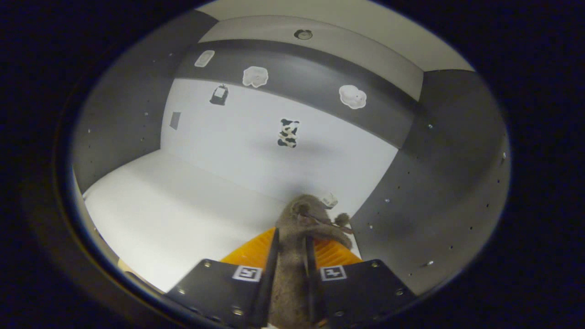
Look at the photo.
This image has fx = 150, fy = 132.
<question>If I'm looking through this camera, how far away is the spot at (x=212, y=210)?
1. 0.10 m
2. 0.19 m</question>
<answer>2</answer>
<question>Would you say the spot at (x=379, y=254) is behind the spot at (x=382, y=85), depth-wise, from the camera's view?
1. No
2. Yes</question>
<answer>1</answer>
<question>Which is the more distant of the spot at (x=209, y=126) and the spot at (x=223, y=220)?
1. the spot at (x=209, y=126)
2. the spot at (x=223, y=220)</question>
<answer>1</answer>
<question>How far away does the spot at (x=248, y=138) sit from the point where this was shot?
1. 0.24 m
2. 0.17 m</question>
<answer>1</answer>
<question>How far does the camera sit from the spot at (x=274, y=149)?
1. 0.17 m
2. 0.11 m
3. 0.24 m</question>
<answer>3</answer>
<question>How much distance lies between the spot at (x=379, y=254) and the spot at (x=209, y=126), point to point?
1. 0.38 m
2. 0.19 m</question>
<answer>1</answer>
